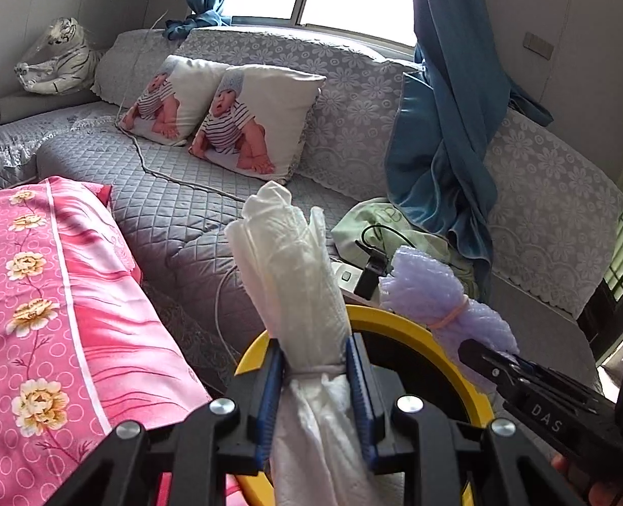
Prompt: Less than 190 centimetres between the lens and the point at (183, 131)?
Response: yep

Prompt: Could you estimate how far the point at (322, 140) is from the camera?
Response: 95.6 centimetres

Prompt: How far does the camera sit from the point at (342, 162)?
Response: 94.6 centimetres

